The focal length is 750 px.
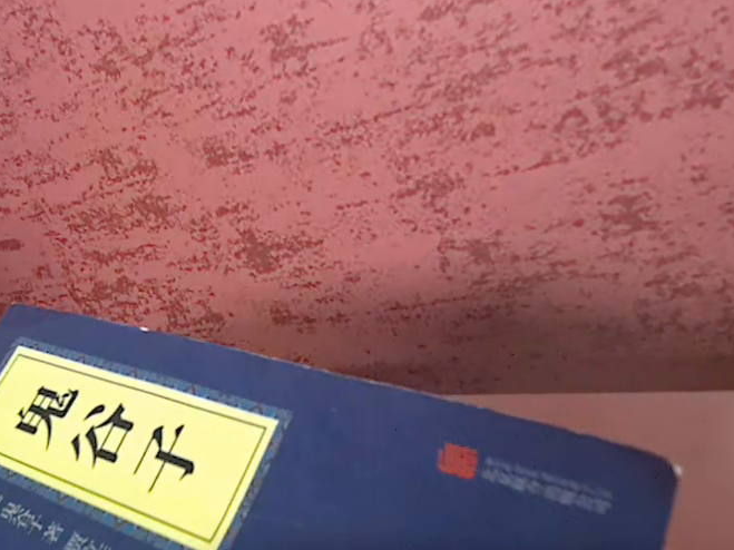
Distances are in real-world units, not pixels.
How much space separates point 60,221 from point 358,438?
1.088 ft

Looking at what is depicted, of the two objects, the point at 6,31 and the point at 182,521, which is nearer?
the point at 182,521

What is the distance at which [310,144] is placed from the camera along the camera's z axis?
343 millimetres

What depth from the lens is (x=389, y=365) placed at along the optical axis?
1.272 feet

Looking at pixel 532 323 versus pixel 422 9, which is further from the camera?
pixel 532 323

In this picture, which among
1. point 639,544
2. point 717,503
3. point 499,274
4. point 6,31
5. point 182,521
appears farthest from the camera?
point 6,31

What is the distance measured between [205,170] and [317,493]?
0.827 ft

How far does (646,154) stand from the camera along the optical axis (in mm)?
298

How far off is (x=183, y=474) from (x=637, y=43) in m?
0.218

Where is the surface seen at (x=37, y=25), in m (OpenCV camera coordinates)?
(-0.165, -0.115, 0.365)

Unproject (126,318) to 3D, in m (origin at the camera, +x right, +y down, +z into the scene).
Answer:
(-0.148, 0.025, 0.444)

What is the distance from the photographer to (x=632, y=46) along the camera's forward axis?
0.926ft

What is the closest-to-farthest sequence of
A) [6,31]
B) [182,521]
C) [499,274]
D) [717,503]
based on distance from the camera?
[182,521] < [717,503] < [499,274] < [6,31]

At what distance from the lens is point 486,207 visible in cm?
32.9

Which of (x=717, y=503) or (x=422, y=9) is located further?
(x=422, y=9)

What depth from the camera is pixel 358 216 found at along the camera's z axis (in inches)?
13.84

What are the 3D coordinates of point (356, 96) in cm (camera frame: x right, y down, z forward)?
(-0.6, -7.0, 32.5)

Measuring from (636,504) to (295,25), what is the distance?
244mm

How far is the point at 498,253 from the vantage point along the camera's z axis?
33.7cm

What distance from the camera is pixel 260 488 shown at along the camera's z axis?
14.9 centimetres

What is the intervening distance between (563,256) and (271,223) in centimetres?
13.8

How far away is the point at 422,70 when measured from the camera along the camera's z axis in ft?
1.019

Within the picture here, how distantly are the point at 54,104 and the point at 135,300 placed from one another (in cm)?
11.2
